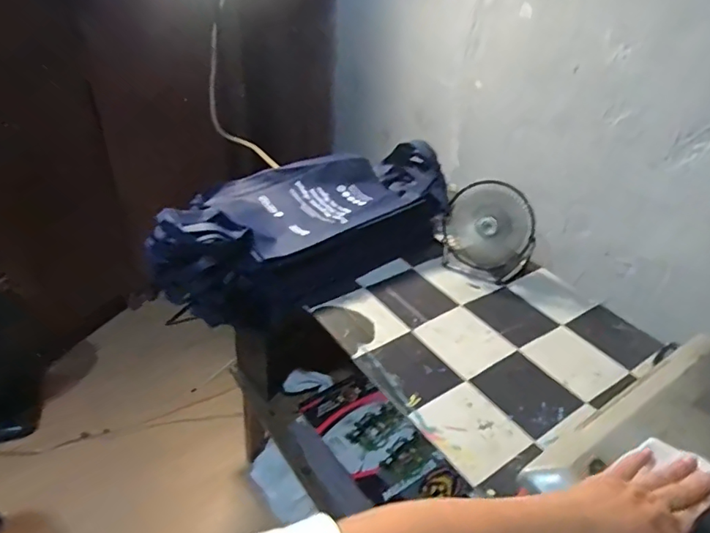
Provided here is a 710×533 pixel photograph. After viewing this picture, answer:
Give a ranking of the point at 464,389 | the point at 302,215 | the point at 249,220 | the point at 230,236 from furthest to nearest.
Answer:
the point at 302,215, the point at 249,220, the point at 230,236, the point at 464,389

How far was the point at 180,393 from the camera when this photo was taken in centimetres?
168.3

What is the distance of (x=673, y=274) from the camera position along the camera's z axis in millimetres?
1020

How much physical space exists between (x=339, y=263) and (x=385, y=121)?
1.911 feet

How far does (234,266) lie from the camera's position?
971 mm

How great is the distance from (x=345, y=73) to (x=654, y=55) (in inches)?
31.78

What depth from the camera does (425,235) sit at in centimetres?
118.4

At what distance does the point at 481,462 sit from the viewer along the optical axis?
28.94 inches

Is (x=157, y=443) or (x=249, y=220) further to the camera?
(x=157, y=443)

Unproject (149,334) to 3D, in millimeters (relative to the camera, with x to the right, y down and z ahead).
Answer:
(-698, 233, 1784)

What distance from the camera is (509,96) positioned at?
122.6 cm

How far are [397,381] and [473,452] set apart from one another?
6.21 inches

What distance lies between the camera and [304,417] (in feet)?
4.123

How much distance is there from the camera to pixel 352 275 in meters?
1.096

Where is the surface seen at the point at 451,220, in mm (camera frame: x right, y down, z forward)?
(211, -102, 1151)

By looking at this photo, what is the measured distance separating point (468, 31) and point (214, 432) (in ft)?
4.467

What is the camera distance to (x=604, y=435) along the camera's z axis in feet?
1.749

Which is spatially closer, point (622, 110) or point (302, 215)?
point (622, 110)

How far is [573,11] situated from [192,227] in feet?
2.776

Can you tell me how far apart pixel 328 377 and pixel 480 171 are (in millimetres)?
652

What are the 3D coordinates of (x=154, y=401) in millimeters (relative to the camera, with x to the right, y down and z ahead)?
(-639, 431, 1675)

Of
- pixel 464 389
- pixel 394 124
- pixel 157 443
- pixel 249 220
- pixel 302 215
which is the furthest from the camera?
pixel 157 443

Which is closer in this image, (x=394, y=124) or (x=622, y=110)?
(x=622, y=110)
